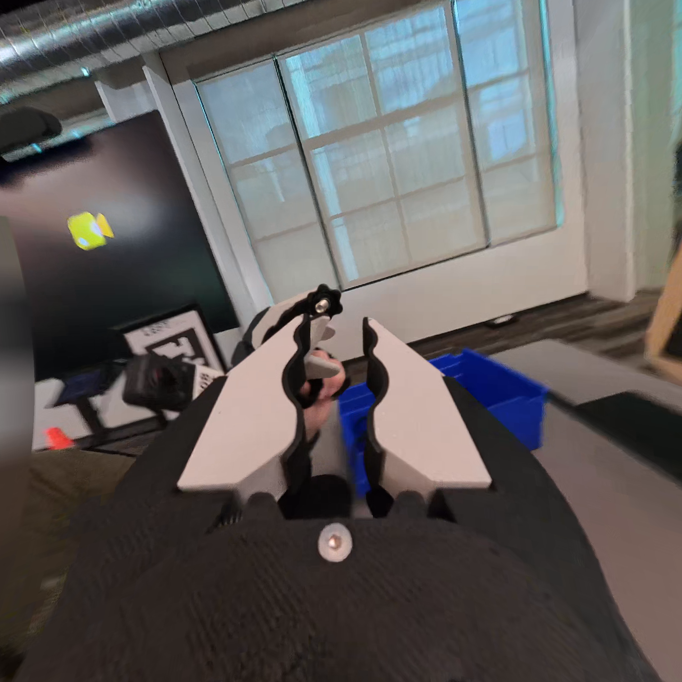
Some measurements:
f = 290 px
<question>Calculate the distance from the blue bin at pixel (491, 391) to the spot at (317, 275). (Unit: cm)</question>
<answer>Just about 255.3 centimetres.</answer>
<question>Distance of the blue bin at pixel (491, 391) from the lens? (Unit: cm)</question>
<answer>About 53.2 centimetres.</answer>
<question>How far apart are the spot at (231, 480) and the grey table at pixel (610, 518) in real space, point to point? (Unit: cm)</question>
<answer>The distance is about 44.6 centimetres.</answer>
